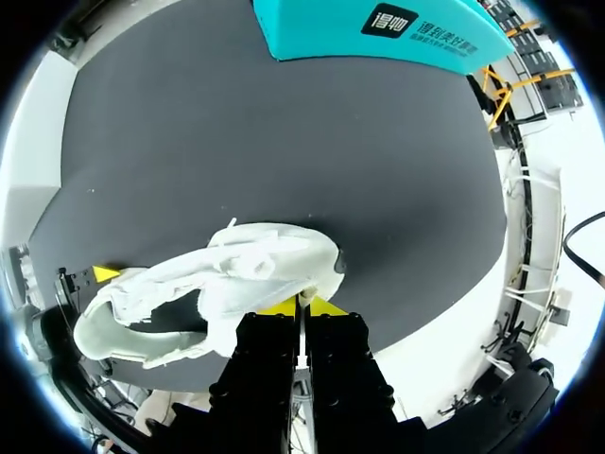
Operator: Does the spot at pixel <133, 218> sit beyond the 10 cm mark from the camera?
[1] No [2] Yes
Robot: 2
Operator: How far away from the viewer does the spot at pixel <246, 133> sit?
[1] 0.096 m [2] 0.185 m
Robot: 2
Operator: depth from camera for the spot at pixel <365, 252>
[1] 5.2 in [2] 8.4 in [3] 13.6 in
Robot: 2
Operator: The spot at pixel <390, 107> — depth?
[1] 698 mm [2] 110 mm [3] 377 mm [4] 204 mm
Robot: 4
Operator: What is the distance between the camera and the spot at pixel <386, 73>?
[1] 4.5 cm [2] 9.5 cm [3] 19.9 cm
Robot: 3
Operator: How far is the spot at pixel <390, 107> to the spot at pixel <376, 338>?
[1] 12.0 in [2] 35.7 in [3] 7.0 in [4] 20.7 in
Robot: 1
